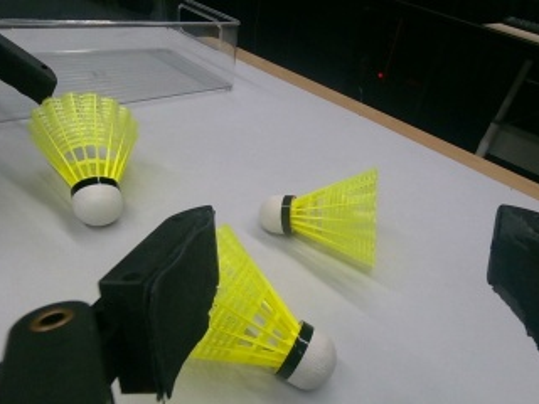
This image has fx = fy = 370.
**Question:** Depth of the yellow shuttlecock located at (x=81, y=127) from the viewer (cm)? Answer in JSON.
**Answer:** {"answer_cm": 23.0}

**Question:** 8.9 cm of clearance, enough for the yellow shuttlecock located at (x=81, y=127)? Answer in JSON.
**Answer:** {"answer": true}

